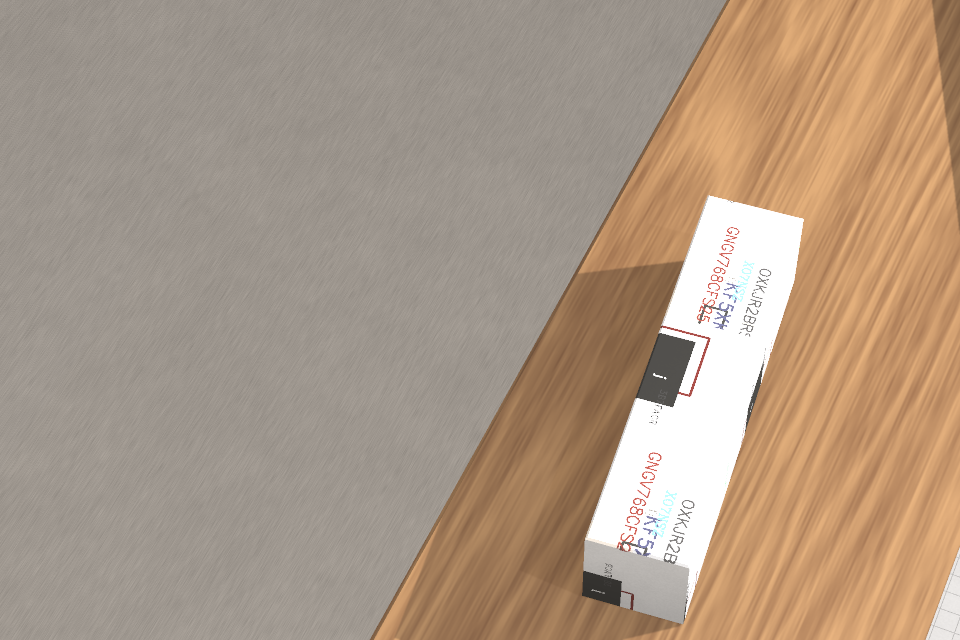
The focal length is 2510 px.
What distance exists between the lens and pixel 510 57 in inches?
93.90

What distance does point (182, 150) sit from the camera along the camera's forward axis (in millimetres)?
2320

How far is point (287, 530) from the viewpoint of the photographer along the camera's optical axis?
6.814ft

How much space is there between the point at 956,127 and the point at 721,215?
0.479 feet

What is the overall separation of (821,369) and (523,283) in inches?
47.19

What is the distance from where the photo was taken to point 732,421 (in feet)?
3.169

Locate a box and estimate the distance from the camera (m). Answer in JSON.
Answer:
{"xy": [691, 411], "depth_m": 0.969}

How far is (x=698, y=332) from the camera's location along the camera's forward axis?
3.251 feet

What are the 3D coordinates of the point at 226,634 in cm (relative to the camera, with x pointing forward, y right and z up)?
(202.0, -20.4, -25.3)

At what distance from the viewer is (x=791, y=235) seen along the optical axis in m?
1.019

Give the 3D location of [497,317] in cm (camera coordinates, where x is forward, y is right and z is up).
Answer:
(220.4, 1.5, 0.2)

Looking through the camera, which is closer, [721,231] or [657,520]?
[657,520]

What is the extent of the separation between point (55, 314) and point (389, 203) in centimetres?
31.6

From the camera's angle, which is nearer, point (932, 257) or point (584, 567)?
point (584, 567)

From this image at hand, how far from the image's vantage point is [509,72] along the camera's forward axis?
7.788 ft

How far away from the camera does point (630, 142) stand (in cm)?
232.2

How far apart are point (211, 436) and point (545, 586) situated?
1.187 m

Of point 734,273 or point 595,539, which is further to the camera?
point 734,273
